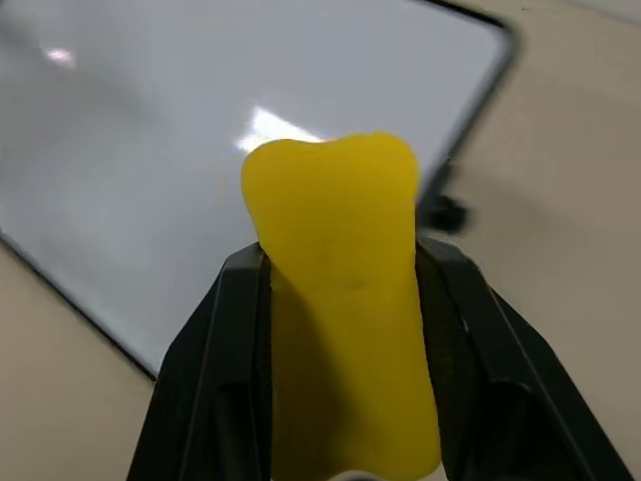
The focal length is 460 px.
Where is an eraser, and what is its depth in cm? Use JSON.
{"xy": [336, 272], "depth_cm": 8.7}
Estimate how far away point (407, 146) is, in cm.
9.7
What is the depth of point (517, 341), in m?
0.065
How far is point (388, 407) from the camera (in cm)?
8.3
